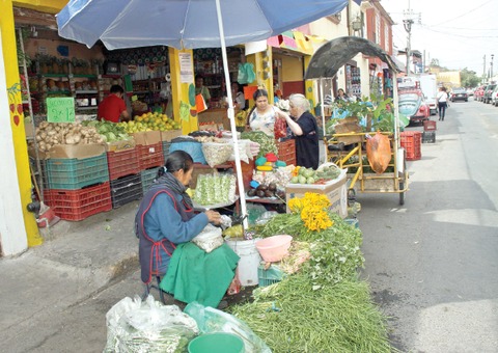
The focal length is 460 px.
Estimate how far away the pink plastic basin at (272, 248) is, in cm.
425.8
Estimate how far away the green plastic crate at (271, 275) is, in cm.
428.1
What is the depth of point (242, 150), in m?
5.555
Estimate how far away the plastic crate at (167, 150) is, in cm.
846.9
